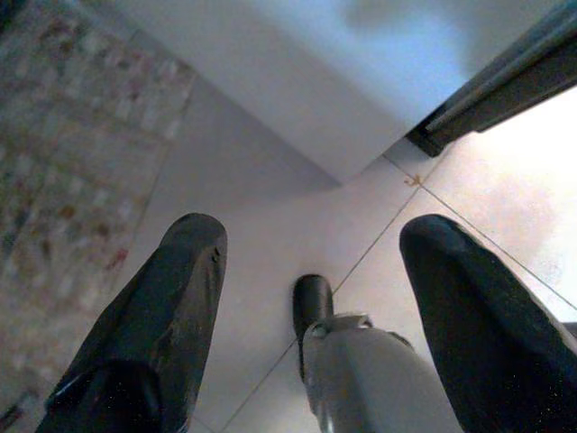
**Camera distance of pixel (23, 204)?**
0.651 meters

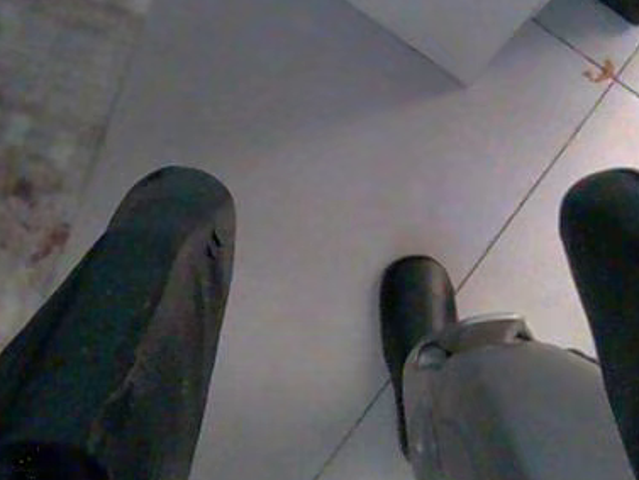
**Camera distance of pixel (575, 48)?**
0.601 meters

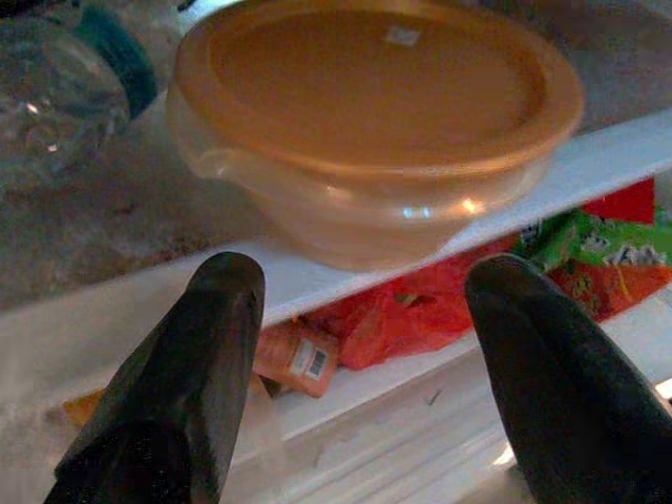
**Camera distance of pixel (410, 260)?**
0.164 meters

